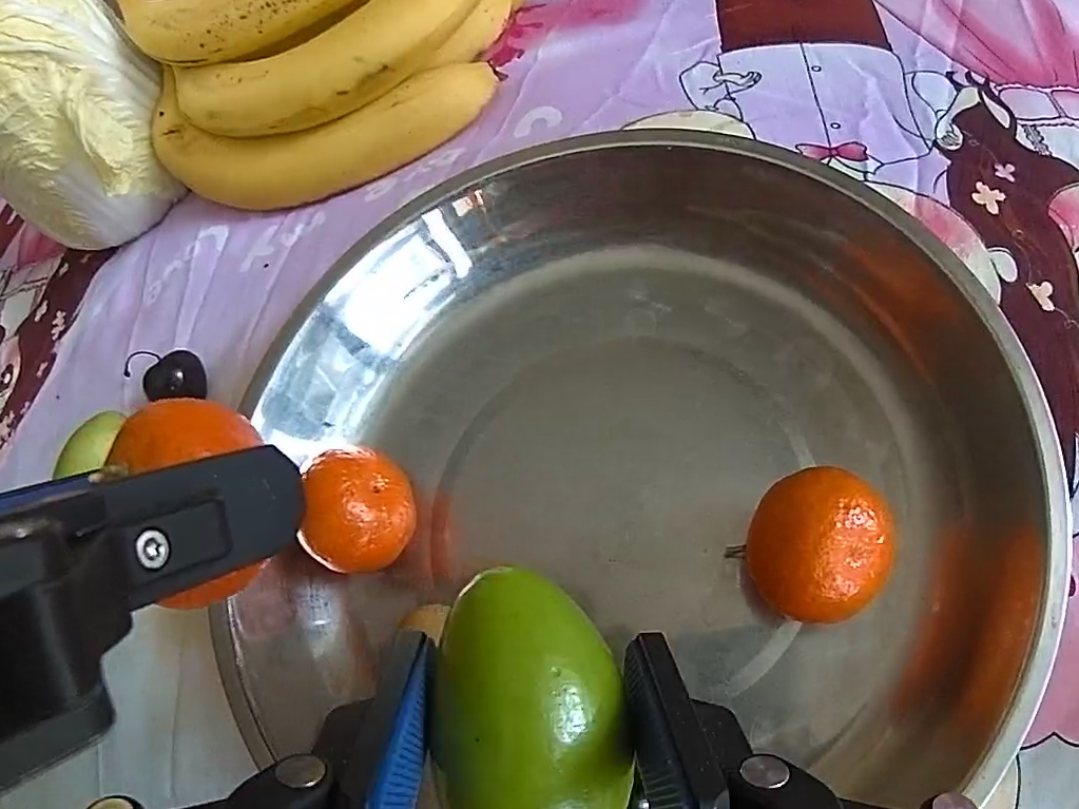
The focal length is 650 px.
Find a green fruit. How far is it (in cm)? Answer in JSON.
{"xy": [532, 751], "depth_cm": 9.5}
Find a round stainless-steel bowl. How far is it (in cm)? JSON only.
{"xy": [591, 342], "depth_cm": 20.3}
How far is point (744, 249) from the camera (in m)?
0.190
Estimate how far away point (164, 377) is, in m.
0.237
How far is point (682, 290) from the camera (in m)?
0.198
